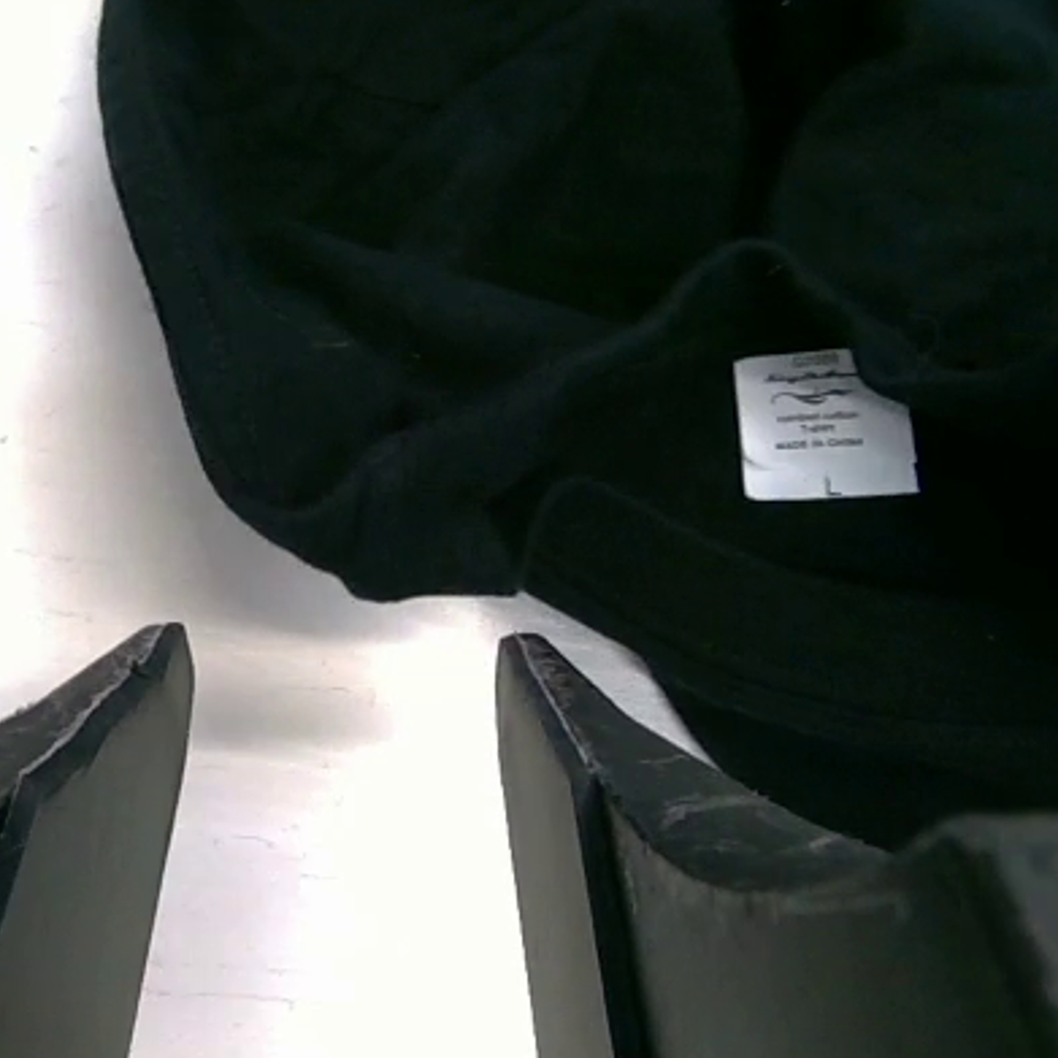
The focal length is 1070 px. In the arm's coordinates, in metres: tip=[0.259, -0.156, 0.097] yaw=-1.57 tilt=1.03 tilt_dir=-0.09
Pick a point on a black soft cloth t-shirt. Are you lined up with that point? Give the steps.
Black soft cloth t-shirt: pixel (491, 158)
Spot straight below the gripper: (297, 665)
Offset right in the image ≈ 0.038 m
Offset up in the image ≈ 0.109 m
Image right, in the arm's axes = (cos(yaw), sin(yaw)) = (cos(-1.57), sin(-1.57)) = (0.001, -1.000)
Image up, in the arm's axes = (-sin(yaw), cos(yaw)) = (1.000, 0.001)
Move = offset right × image right + offset up × image up = 0.038 × (0.001, -1.000) + 0.109 × (1.000, 0.001) = (0.109, -0.038) m
Goal = tip + move = (0.259, -0.156) + (0.109, -0.038) = (0.368, -0.194) m
Distance to move = √(0.109² + (-0.038)²) = 0.115 m
Lined up (within 0.02 m)? 0.115 ≥ 0.02, so no
